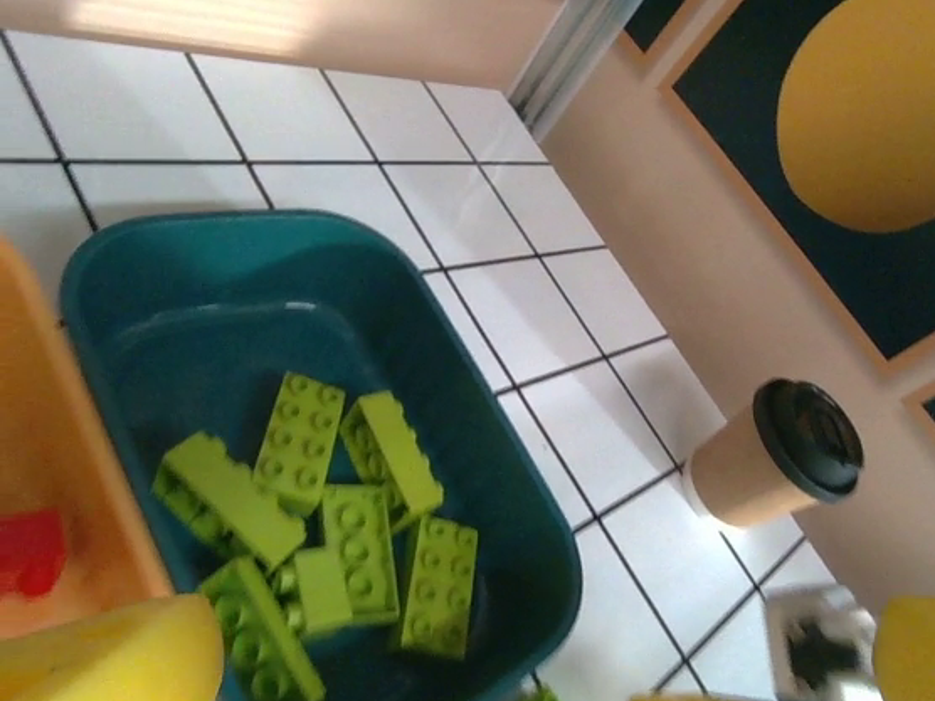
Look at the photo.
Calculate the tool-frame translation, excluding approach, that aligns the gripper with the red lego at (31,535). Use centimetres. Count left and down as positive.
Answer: (+17.6, +7.4)
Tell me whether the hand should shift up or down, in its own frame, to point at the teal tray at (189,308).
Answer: down
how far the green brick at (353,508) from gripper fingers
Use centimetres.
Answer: 24.5
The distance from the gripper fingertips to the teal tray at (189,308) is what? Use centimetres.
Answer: 30.4
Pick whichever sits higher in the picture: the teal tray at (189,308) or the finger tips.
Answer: the teal tray at (189,308)
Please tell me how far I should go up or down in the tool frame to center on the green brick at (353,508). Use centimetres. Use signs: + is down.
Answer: +12.3
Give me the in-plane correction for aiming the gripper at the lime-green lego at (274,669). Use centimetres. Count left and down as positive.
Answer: (+10.2, +13.8)
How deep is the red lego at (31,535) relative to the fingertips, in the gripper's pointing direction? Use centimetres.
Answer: 11.1
